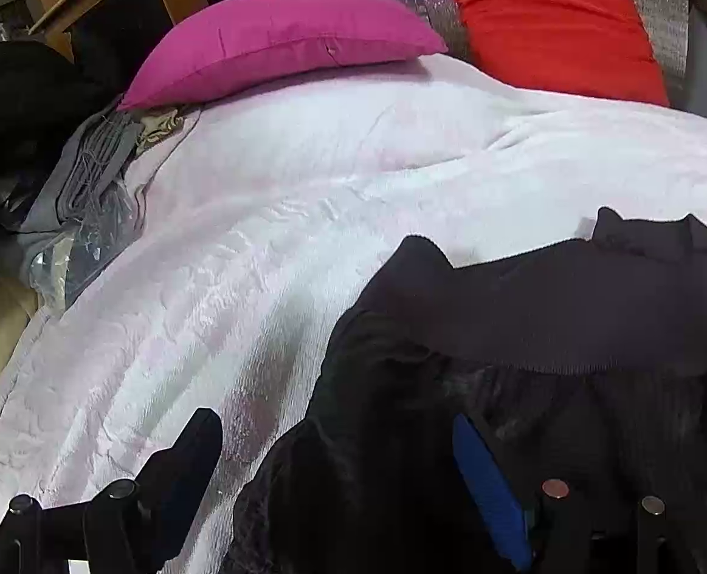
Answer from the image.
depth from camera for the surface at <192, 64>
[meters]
0.352 meters.
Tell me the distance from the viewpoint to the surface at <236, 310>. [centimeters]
25.5 centimeters.
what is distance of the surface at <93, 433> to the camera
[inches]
8.1 inches.
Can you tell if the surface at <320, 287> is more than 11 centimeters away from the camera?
Yes.
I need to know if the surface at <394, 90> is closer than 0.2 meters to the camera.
No.
